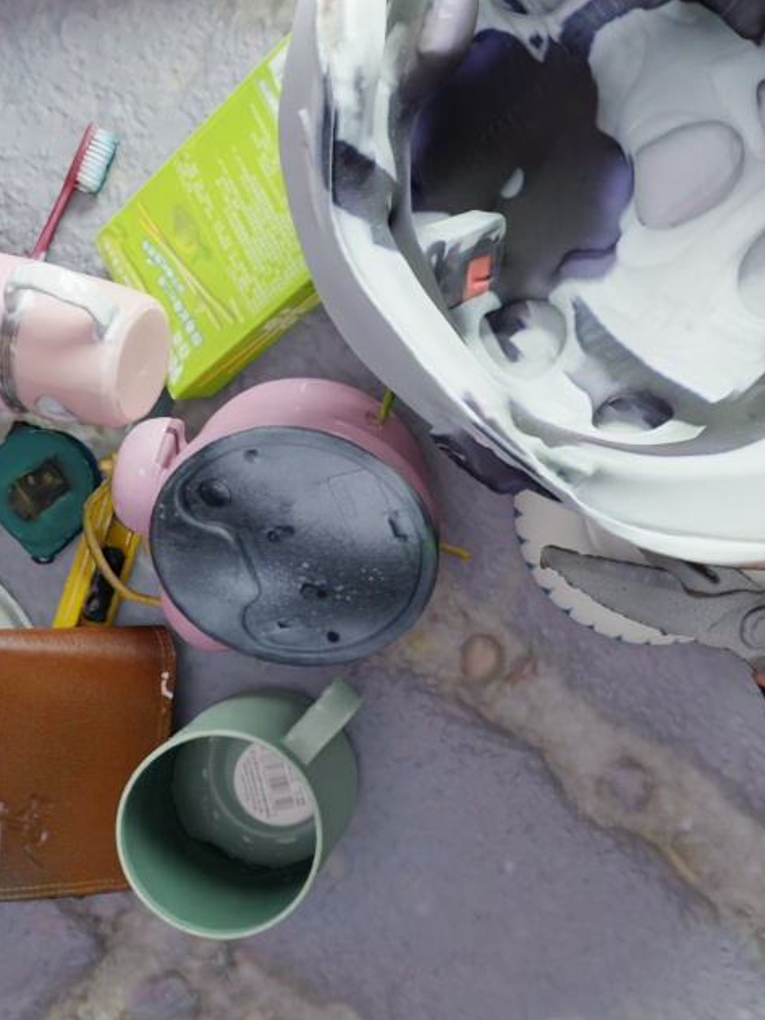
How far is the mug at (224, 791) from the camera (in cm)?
61.9
